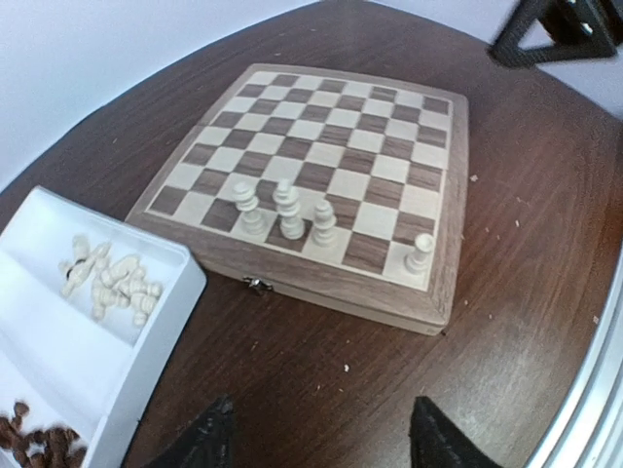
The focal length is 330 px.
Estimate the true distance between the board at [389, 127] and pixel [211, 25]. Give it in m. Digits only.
0.456

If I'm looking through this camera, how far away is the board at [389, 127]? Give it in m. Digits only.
0.312

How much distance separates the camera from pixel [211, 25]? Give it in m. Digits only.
0.512

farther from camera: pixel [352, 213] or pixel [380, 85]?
pixel [380, 85]

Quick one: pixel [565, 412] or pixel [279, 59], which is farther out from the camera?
pixel [279, 59]

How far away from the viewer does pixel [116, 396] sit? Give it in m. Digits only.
0.174

